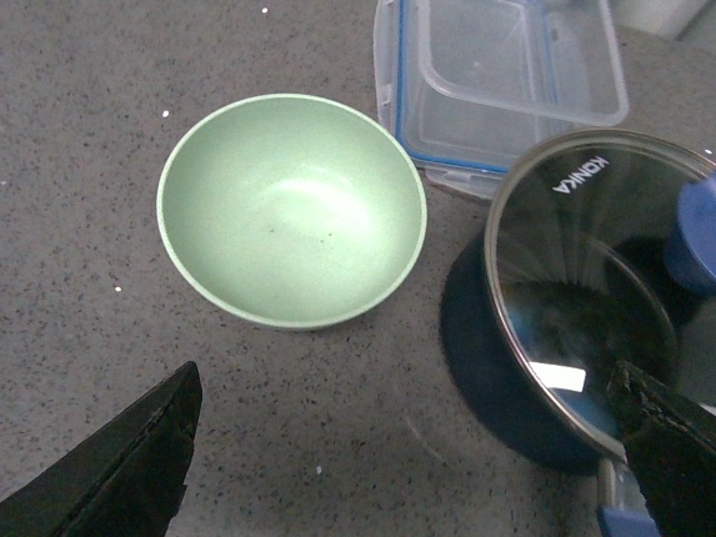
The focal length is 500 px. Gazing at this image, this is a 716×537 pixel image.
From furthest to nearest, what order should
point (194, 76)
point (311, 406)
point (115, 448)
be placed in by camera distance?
point (194, 76)
point (311, 406)
point (115, 448)

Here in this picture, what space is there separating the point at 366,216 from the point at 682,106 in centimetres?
32.4

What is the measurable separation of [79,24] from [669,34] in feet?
1.665

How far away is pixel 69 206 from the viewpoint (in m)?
0.285

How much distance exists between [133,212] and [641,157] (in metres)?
0.277

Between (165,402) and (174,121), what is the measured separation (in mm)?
280

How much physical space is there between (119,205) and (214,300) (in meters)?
0.119

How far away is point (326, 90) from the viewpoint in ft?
1.171

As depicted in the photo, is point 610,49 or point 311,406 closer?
point 311,406

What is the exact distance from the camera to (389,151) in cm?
27.4

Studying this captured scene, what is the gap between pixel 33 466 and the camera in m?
0.229

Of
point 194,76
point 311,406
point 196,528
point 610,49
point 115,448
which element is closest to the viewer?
point 115,448

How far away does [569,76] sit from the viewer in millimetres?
361

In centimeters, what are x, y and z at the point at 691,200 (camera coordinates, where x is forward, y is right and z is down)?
(18.7, 12.6, -2.6)

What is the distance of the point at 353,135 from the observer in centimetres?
28.2

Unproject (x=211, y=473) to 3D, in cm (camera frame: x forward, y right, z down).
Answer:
(24.2, -7.1, 10.0)

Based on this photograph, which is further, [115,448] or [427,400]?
[427,400]

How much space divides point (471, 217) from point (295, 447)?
18.2cm

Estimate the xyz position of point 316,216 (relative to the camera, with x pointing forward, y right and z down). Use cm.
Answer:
(30.2, -2.5, -3.1)

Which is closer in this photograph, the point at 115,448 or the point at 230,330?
the point at 115,448

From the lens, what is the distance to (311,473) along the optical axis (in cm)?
24.9

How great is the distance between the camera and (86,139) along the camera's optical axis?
12.08 inches

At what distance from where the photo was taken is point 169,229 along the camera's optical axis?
0.232 m
